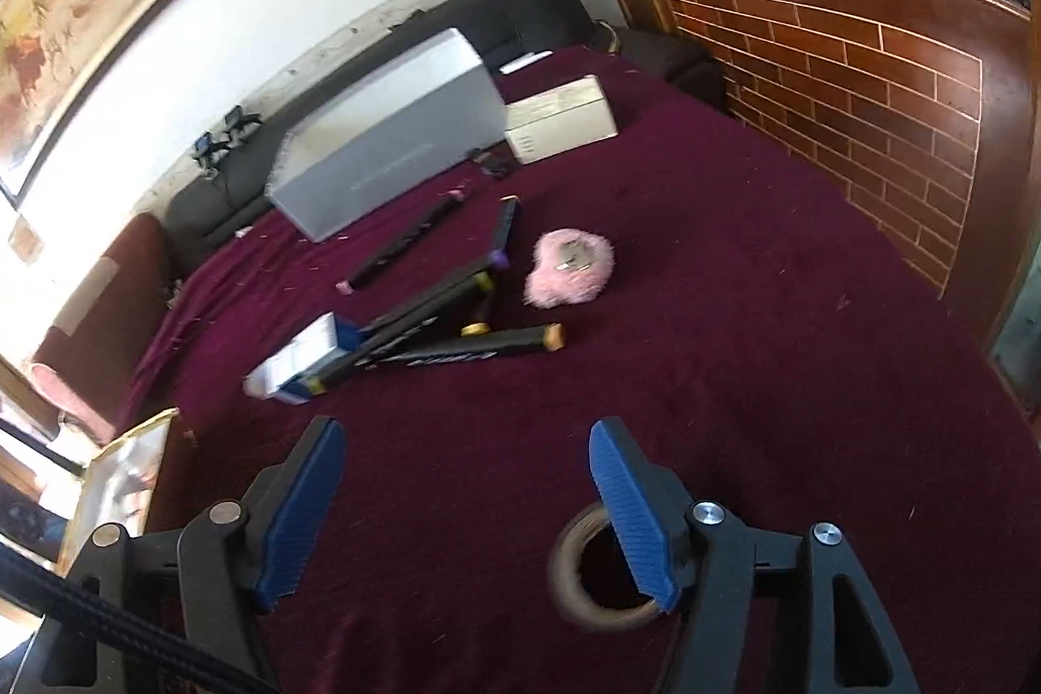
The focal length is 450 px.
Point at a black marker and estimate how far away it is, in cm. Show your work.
Position in the image: (453, 198)
Endpoints: (340, 293), (462, 192)
Size in the image = sqrt((462 - 340)^2 + (293 - 192)^2) = 158 px
Actual size: about 15.4 cm
Distance from the camera = focal length * actual size / size in the image = 450 * 15.4 / 158 = 43.9 cm
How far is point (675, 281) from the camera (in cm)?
24.5
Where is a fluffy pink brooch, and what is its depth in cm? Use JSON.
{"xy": [573, 263], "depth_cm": 26.4}
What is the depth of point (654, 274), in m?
0.26
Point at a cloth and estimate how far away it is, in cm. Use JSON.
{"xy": [765, 344], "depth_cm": 18.9}
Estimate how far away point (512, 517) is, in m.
0.20
